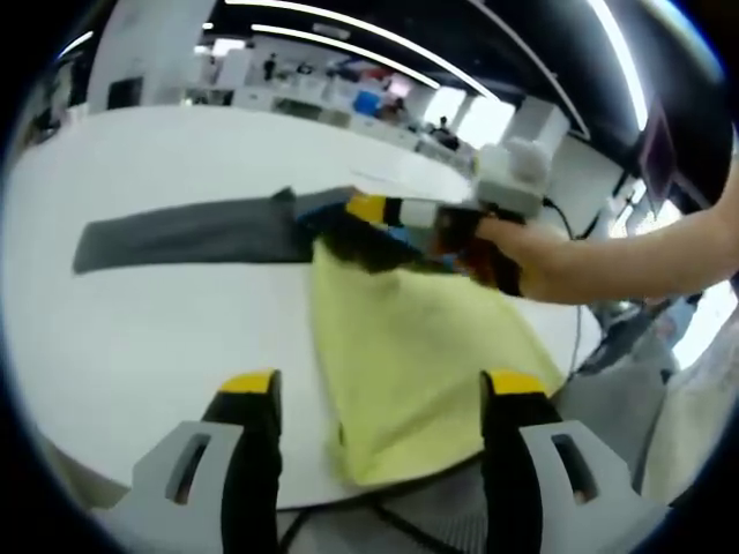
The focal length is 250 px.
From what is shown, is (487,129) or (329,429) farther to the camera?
(487,129)

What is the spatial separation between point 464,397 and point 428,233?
0.516ft

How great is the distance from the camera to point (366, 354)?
19.6 cm

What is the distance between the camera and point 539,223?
0.183 meters

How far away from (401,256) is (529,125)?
15.520 feet

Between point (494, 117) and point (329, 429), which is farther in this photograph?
point (494, 117)

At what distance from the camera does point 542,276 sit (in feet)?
0.564

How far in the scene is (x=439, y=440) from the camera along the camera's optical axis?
16.2 centimetres

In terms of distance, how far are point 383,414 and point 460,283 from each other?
24.0 cm

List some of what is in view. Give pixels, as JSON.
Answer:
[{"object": "white table", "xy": [150, 312]}]

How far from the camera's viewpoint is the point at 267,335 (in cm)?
18.0

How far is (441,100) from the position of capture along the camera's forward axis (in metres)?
5.792

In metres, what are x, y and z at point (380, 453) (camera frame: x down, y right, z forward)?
(0.131, 0.001, 0.141)

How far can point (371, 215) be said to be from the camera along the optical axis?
0.730ft

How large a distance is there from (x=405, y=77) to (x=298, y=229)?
24.350 ft

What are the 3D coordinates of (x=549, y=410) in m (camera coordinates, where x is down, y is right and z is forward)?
(0.054, 0.065, 0.066)

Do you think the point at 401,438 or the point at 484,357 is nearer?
the point at 401,438

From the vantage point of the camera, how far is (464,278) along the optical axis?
1.210ft
